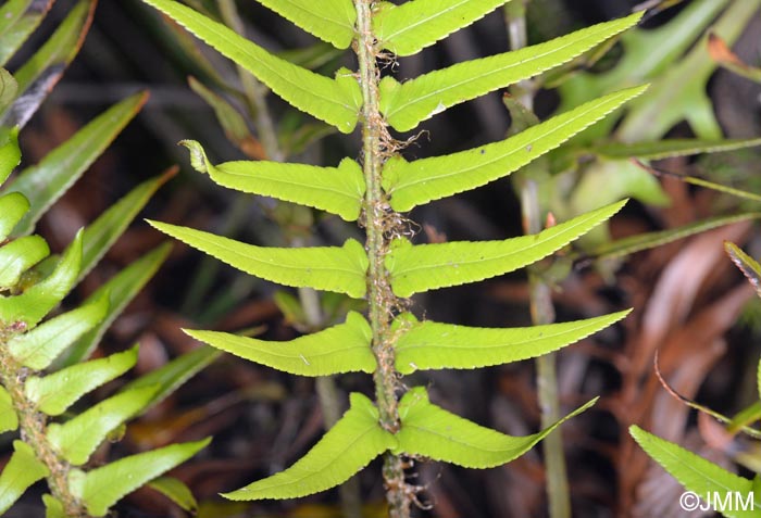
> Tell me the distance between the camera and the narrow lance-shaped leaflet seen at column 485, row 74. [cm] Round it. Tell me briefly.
It's roughly 24 centimeters from the lens.
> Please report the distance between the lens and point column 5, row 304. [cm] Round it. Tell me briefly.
About 24 centimeters.
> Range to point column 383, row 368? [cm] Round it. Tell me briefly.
26 centimeters or so.
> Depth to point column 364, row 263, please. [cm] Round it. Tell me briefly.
The camera is 26 centimeters from point column 364, row 263.
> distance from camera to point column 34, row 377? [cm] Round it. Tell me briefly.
26 centimeters.
